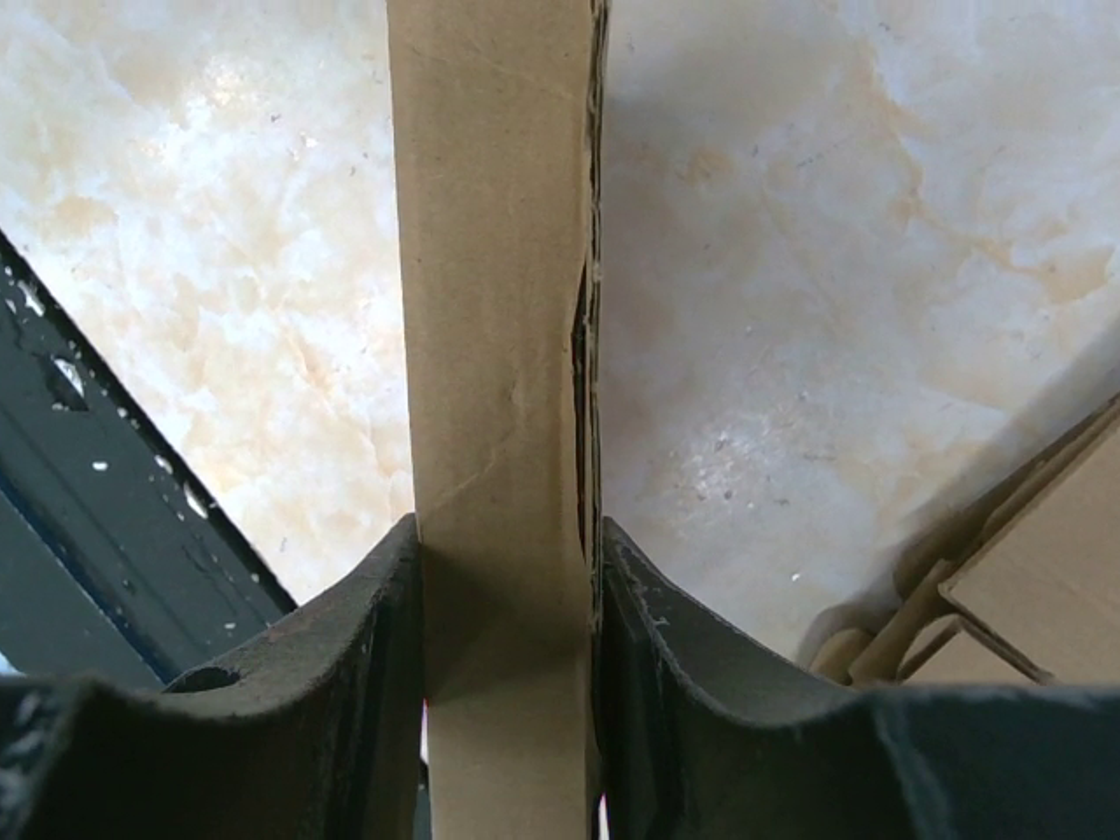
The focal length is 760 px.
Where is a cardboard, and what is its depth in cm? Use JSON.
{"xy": [494, 60], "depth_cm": 10.5}
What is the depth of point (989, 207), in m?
0.220
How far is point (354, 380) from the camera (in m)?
0.263
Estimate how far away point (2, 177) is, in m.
0.264
